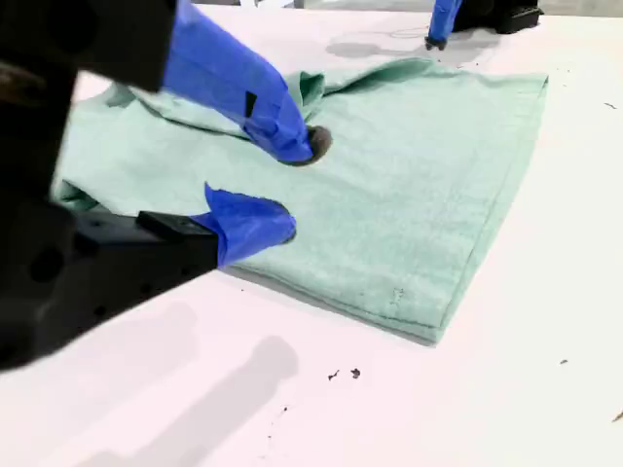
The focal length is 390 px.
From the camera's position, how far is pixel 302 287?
0.781 feet

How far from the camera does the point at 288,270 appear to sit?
0.243 m

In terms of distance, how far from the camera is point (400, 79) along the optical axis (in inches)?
16.38

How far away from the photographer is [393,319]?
21.6cm
